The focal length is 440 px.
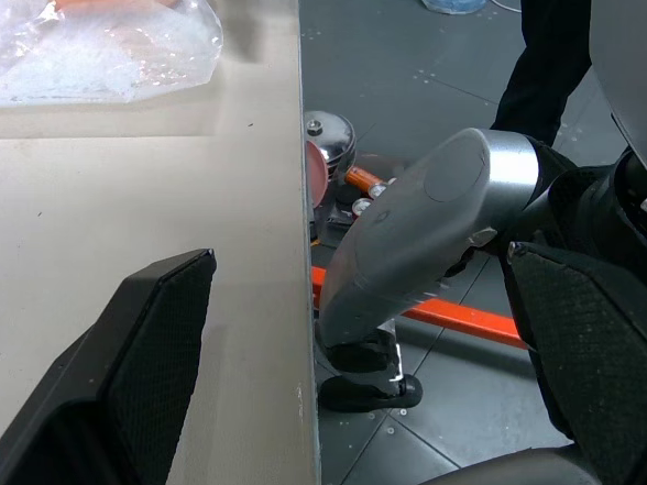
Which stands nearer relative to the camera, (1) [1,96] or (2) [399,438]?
(1) [1,96]

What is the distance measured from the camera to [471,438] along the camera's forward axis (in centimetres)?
78.1

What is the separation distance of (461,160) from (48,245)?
0.25 meters

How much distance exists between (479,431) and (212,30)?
2.654 feet

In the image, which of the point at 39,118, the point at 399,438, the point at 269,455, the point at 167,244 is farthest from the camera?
the point at 399,438

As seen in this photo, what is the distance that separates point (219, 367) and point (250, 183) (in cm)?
6.6

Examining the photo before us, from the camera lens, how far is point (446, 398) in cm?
82.2

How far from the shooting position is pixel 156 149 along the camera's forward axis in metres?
0.16

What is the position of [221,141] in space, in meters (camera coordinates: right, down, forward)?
(-0.039, -0.039, 0.163)

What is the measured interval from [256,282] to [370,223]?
0.841ft

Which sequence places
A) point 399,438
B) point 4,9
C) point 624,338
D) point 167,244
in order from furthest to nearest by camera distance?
point 399,438
point 4,9
point 167,244
point 624,338

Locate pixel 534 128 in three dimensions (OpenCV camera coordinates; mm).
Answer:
(411, -225, 832)

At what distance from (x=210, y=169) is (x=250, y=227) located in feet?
0.10

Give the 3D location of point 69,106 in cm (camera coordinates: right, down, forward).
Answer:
(-10.6, -5.7, 17.7)

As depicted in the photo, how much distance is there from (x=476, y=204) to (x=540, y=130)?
0.67 meters

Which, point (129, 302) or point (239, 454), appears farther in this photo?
point (239, 454)

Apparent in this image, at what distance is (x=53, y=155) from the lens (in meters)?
0.16

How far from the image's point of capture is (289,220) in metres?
0.14

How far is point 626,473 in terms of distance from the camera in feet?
0.21

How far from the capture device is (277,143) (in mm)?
162

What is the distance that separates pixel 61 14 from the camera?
217 millimetres

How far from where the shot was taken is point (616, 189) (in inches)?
7.93

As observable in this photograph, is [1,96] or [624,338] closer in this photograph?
[624,338]
